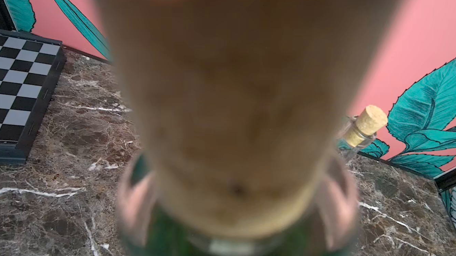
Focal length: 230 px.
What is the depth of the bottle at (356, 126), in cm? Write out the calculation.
Actual size ≈ 3.3 cm
Opposite edges: (348, 117), (370, 143)
Size in pixels = √((370 - 348)² + (143 - 117)²) = 34 px
Depth = focal length · actual size / size in pixels = 230 · 3.3 / 34 = 22.3 cm
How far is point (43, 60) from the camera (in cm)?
42.7
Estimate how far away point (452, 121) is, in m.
0.557
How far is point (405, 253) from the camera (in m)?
0.487
